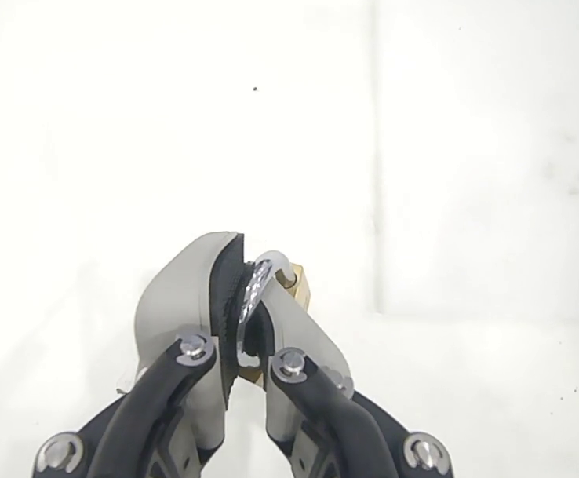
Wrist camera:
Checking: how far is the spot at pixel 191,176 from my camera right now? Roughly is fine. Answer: 17 centimeters
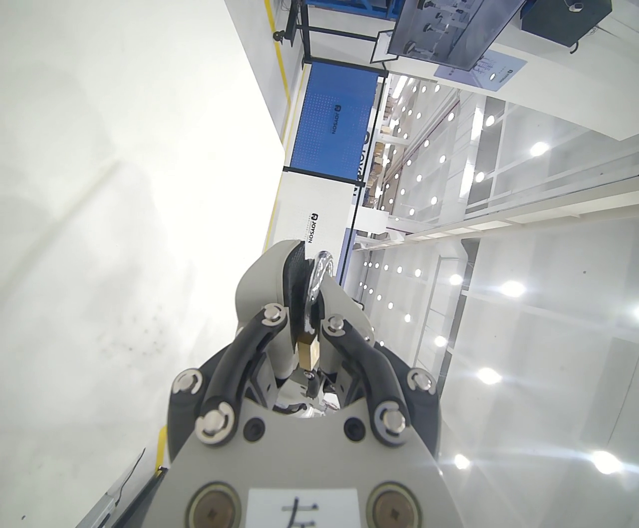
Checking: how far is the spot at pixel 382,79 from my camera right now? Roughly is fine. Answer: 319 centimeters
